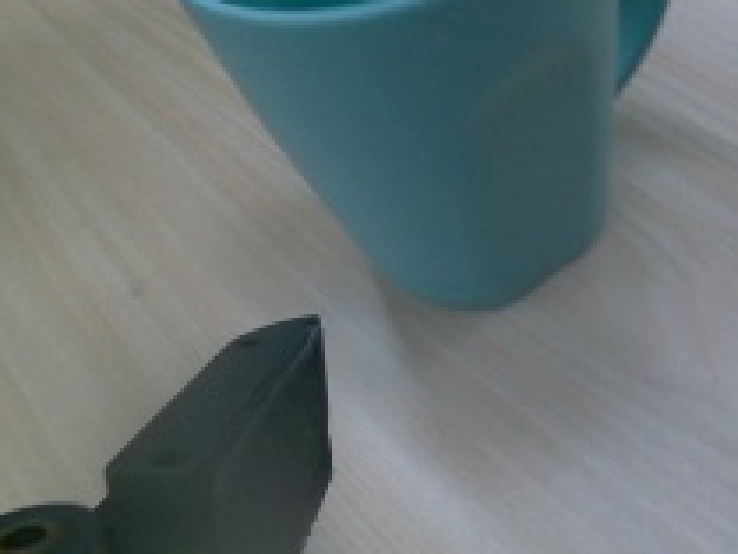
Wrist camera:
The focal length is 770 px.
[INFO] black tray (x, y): not in frame
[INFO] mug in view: yep
